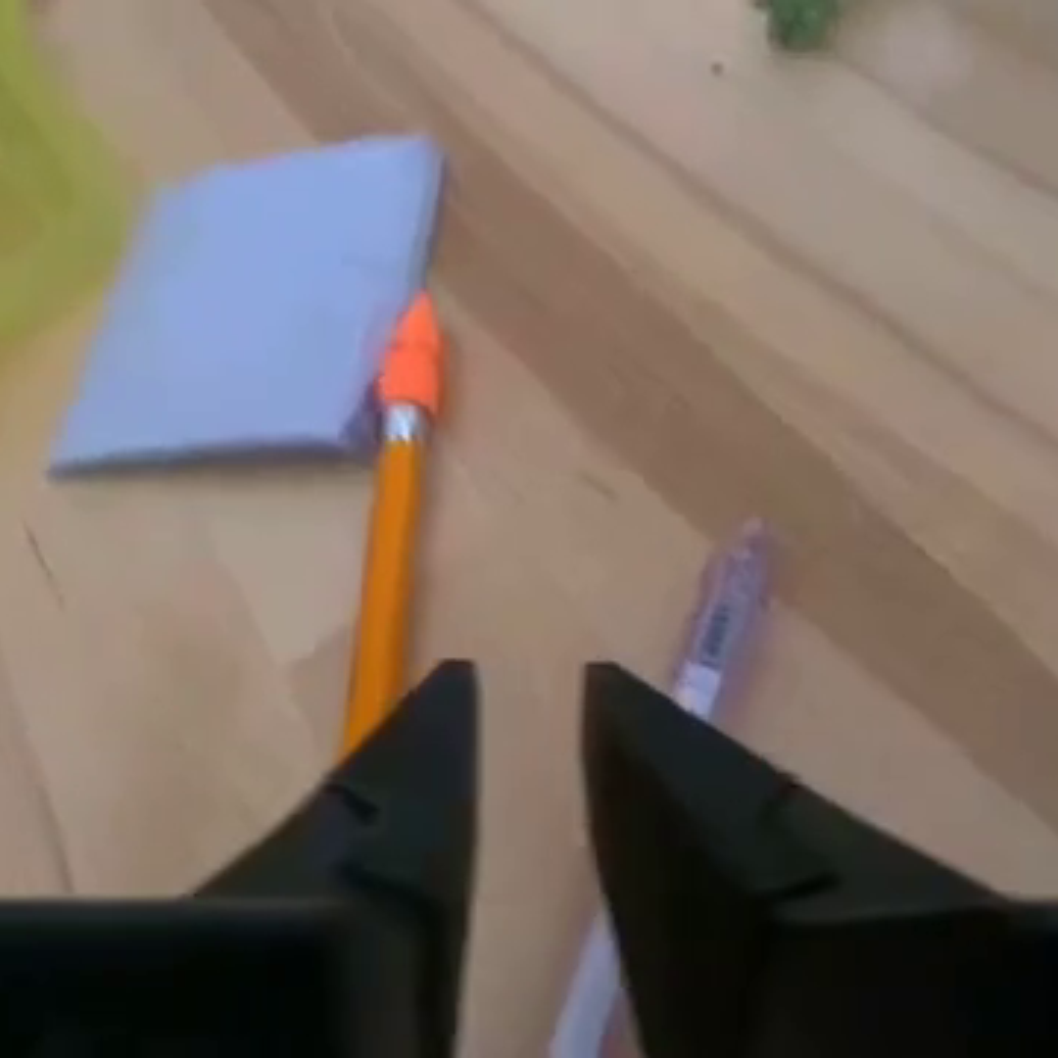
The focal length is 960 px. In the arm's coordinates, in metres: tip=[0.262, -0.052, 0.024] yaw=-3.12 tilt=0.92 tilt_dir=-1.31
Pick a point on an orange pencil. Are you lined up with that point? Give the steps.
Orange pencil: pixel (386, 559)
Spot straight below the gripper: (596, 796)
Offset right in the picture ≈ -0.031 m
Offset up in the picture ≈ 0.041 m
Picture right, in the arm's axes = (cos(yaw), sin(yaw)) = (cos(-3.12), sin(-3.12)) = (-1.000, -0.022)
Picture up, in the arm's axes = (-sin(yaw), cos(yaw)) = (0.022, -1.000)
Move = offset right * picture right + offset up * picture up = -0.031 * (-1.000, -0.022) + 0.041 * (0.022, -1.000) = (0.032, -0.040) m
New position = tip + move = (0.262, -0.052) + (0.032, -0.040) = (0.294, -0.092) m
Distance to move = sqrt(0.032^2 + (-0.040)^2) = 0.051 m
Lined up (within 0.02 m)? 0.051 >= 0.02, so no
